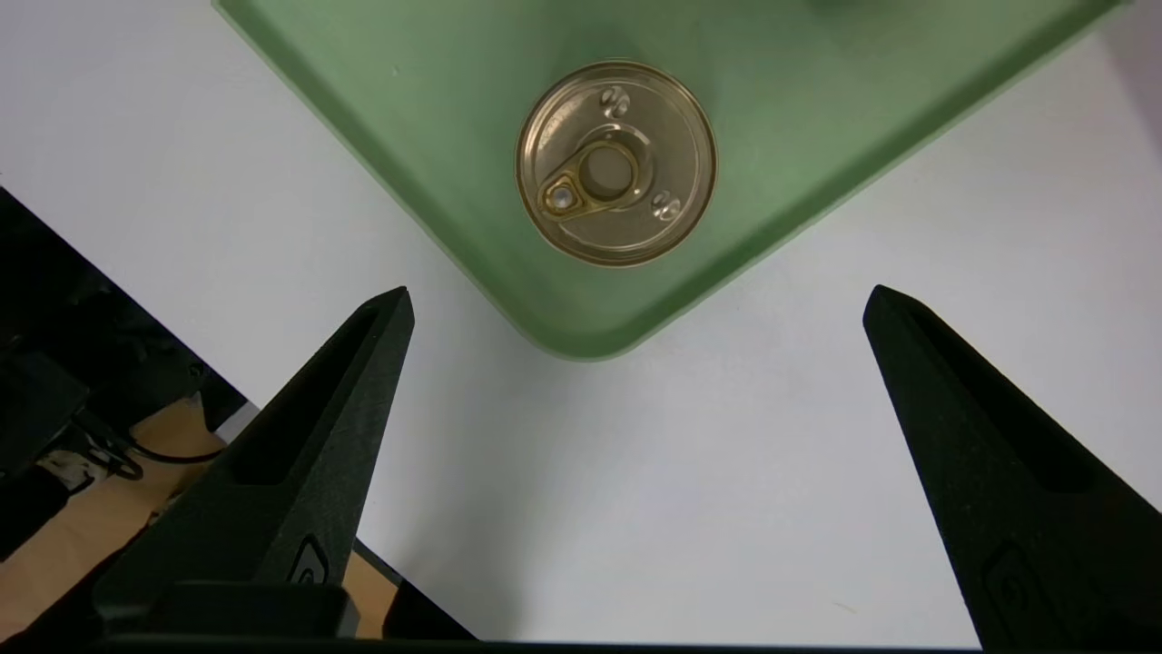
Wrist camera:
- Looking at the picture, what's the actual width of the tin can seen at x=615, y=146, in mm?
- 64 mm
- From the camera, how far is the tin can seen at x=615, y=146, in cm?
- 18.9 cm
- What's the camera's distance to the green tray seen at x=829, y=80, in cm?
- 20.7 cm
